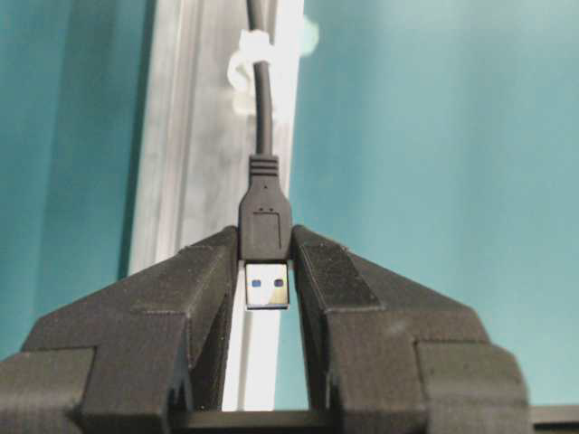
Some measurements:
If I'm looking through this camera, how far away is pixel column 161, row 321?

Roughly 8.3 cm.

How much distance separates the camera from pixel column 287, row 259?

I'd estimate 15.7 cm.

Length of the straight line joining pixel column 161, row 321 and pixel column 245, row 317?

14.7 cm or so.

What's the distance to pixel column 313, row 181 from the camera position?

I'd say 25.9 cm.

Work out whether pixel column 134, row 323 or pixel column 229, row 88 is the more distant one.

Pixel column 229, row 88, by depth.

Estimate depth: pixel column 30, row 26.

Roughly 25.6 cm from the viewpoint.

